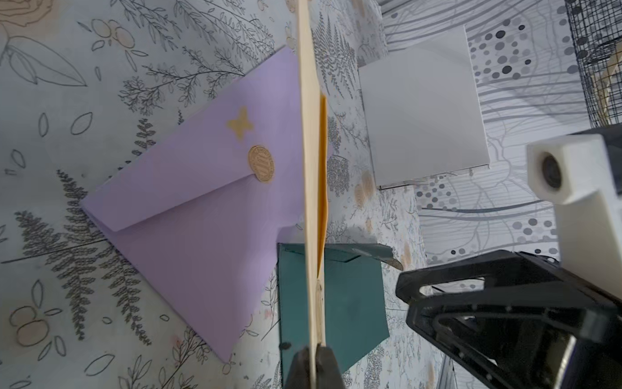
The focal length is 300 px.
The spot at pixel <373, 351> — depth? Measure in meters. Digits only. 0.356
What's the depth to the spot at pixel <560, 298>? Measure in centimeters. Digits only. 14.9
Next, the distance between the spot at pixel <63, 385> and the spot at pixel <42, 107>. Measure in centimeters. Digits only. 9.8
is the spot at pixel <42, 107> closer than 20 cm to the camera yep
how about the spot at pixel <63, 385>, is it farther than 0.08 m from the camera yep
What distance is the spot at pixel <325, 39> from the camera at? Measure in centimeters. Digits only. 36.8
